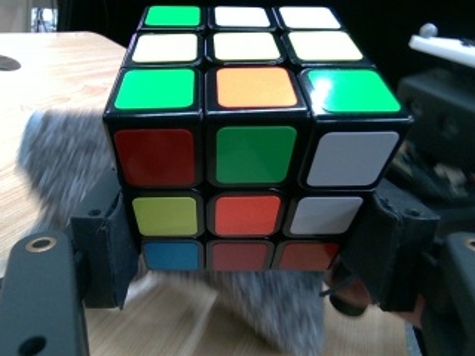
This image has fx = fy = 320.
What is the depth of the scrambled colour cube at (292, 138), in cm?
6.7
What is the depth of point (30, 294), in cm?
5.6
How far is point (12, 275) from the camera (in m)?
0.060
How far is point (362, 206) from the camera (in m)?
0.082
